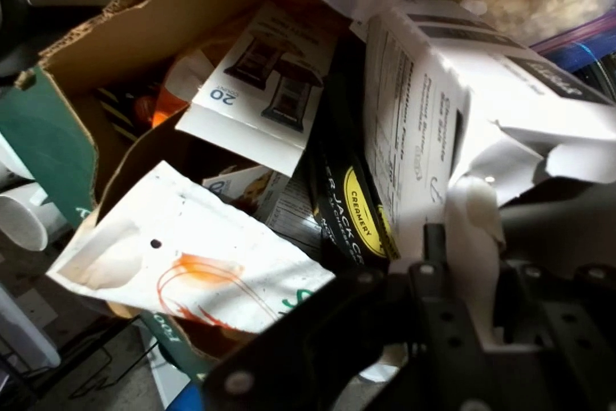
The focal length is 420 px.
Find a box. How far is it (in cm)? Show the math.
Pixel: (252, 110)
Edge pixels: (219, 64), (316, 109)
Apparent span = √((316 − 219)² + (109 − 64)²) = 107 px
Real span ≈ 8.4 cm
Distance = focal length × real span / apparent span = 420 × 8.4 / 107 = 33.0 cm
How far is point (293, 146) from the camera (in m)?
0.304
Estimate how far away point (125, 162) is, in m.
0.256
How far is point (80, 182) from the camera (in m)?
0.377
